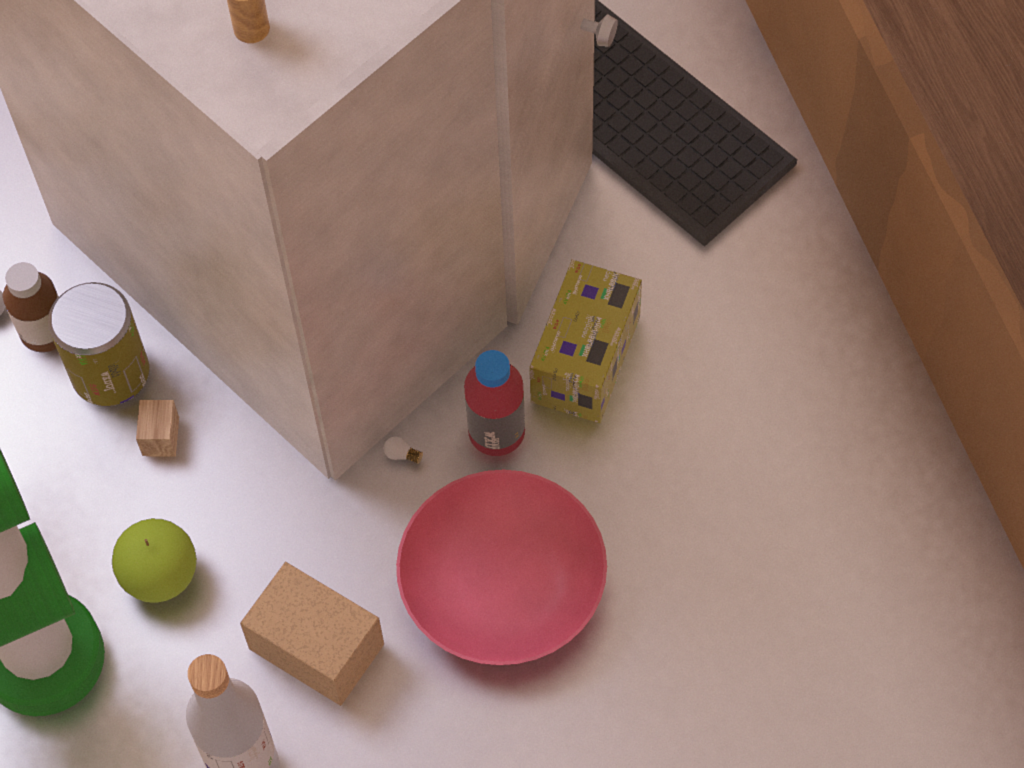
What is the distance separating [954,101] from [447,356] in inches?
48.98

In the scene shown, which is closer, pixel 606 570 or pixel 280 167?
pixel 280 167

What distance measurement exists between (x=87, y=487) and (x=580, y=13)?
61.8 cm

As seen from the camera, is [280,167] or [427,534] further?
[427,534]

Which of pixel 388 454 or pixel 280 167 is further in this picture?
pixel 388 454

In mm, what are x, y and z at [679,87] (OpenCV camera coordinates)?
(165, -291, 2260)

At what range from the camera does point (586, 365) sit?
206.0cm

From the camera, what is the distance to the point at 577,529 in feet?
6.689

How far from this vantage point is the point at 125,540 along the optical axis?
2.001m

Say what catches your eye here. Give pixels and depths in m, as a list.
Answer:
- box [312, 633]: 1.955 m

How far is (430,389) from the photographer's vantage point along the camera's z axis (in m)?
2.121

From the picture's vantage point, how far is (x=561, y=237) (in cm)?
220.4

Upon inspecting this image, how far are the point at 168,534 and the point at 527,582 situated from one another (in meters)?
0.318

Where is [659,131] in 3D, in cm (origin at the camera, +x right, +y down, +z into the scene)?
(14.3, -24.5, 223.7)

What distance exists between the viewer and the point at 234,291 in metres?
1.899

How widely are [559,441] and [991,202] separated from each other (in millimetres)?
1127

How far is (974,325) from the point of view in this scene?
6.443ft

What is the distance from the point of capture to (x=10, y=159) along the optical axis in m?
2.260
